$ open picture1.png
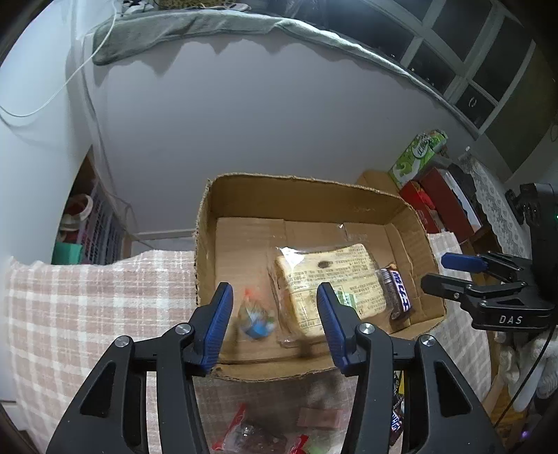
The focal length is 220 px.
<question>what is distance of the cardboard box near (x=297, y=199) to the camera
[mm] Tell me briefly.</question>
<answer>Somewhere near 232 mm.</answer>
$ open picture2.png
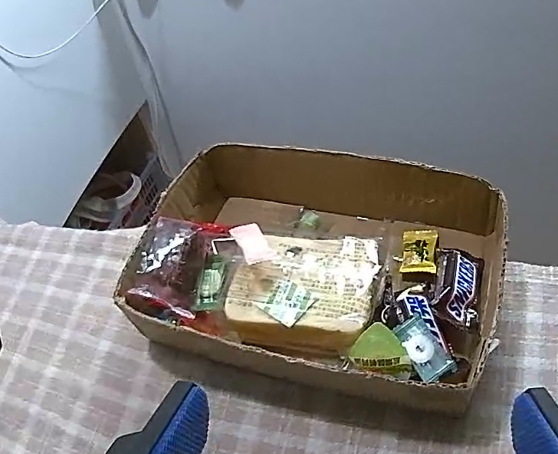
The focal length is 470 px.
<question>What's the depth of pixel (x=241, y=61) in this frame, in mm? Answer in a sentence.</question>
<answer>I'd estimate 772 mm.</answer>
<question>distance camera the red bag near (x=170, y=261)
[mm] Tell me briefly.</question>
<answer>Around 338 mm.</answer>
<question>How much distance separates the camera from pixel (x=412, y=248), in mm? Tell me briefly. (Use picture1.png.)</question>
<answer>Looks like 246 mm.</answer>
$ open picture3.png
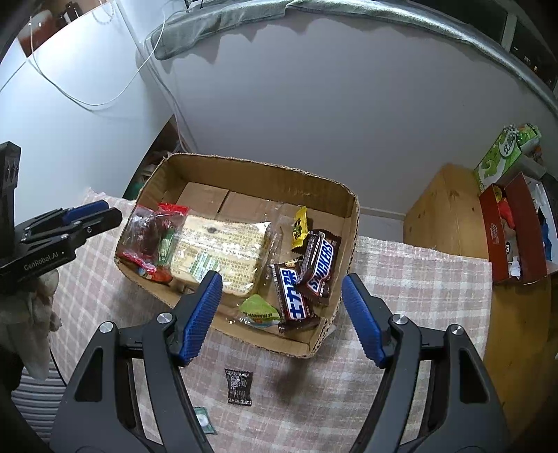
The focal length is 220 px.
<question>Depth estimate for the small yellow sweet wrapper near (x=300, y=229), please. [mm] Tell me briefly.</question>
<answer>235 mm or so.</answer>
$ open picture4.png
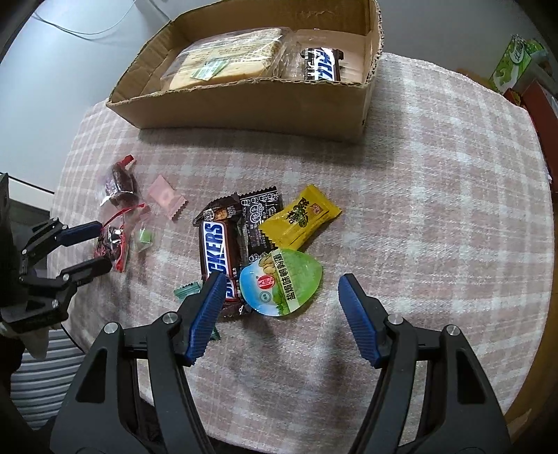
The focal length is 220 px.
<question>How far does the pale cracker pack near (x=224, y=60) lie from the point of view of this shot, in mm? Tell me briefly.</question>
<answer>Around 145 mm.</answer>
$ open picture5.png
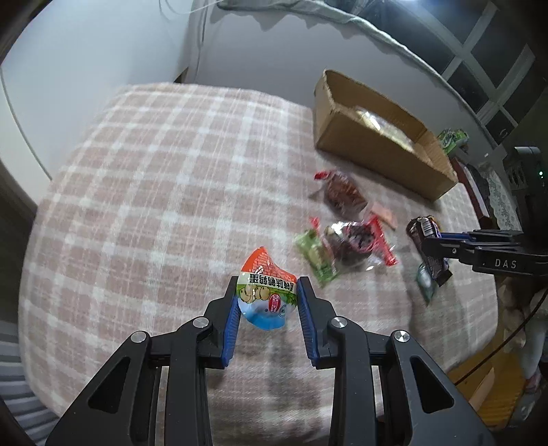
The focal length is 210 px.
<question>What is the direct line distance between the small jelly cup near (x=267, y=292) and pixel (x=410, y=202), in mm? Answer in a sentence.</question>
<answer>I'd say 282 mm.</answer>
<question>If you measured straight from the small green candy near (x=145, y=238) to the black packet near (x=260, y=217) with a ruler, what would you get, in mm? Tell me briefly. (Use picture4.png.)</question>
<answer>Roughly 119 mm in a straight line.</answer>
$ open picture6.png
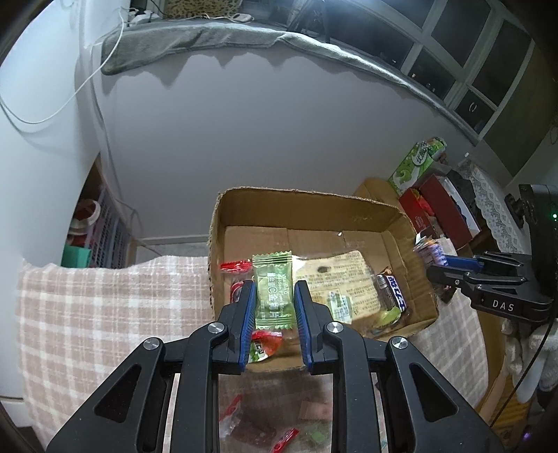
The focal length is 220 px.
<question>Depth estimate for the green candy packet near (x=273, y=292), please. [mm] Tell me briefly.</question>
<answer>Approximately 117 mm.</answer>
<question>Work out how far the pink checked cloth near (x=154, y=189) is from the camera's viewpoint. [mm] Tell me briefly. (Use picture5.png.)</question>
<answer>Roughly 174 mm from the viewpoint.</answer>
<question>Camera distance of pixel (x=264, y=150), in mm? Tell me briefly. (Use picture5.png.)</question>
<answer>Estimated at 229 mm.</answer>
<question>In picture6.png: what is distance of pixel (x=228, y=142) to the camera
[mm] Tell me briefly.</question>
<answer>Roughly 566 mm from the viewpoint.</answer>
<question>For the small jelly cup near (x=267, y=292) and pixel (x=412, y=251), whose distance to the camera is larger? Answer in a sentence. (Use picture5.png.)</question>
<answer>That would be pixel (x=412, y=251).</answer>
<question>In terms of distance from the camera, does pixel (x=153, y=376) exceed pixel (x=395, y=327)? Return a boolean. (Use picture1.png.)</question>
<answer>false</answer>
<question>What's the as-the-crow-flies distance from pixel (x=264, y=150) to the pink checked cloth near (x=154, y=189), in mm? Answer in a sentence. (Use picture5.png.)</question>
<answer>That's roughly 127 mm.</answer>
